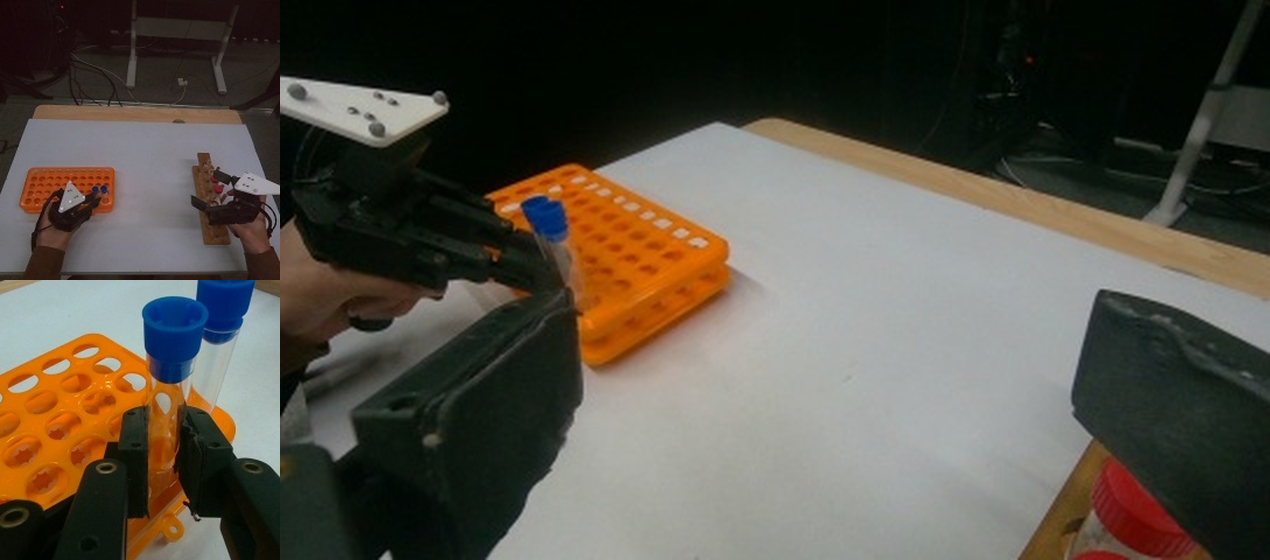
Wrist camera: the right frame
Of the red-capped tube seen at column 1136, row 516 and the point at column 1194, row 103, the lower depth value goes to the red-capped tube seen at column 1136, row 516.
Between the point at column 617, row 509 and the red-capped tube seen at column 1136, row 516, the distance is 22.1 centimeters.
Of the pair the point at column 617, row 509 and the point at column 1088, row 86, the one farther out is the point at column 1088, row 86.
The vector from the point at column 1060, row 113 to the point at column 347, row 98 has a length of 205.6 centimeters.
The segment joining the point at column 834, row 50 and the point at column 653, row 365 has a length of 148.4 centimeters.
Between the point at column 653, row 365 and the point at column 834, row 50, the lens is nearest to the point at column 653, row 365.
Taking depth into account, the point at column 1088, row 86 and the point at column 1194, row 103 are 42.9 centimeters apart.
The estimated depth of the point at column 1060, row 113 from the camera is 181.1 centimeters.
